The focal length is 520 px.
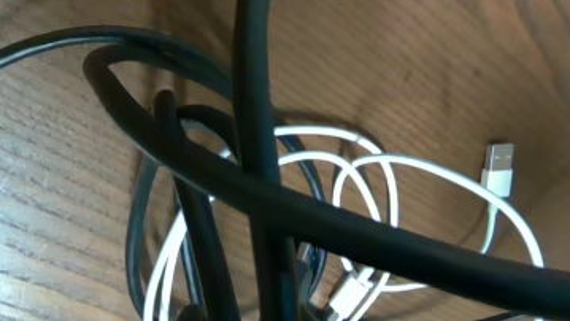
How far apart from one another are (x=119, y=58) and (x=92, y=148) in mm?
32

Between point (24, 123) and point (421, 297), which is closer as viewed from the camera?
point (24, 123)

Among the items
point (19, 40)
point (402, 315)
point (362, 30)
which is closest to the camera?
point (19, 40)

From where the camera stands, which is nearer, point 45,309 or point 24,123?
point 24,123

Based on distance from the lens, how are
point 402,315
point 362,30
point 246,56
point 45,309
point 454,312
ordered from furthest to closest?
point 454,312 > point 402,315 > point 362,30 > point 45,309 > point 246,56

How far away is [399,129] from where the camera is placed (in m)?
0.221

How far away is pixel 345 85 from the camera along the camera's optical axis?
19.9 cm

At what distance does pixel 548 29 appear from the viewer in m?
0.244

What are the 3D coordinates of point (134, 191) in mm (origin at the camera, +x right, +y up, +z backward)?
(-52, -11, -172)

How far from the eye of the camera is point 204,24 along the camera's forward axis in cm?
16.3

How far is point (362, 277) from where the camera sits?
0.232m

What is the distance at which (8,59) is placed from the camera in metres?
0.137

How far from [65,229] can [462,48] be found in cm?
17.2

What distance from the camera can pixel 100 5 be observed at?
0.146 metres

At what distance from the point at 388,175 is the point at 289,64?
0.226ft

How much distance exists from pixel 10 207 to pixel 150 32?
0.070 metres

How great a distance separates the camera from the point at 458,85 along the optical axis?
0.750 ft

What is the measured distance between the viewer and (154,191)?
176 millimetres

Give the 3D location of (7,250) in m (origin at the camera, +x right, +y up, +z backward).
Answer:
(-0.089, -0.029, -0.158)

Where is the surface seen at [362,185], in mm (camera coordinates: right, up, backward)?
(30, -9, -208)

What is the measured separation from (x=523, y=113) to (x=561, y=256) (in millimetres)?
111

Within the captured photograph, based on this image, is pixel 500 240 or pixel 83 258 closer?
pixel 83 258

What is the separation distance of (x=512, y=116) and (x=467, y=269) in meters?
0.208
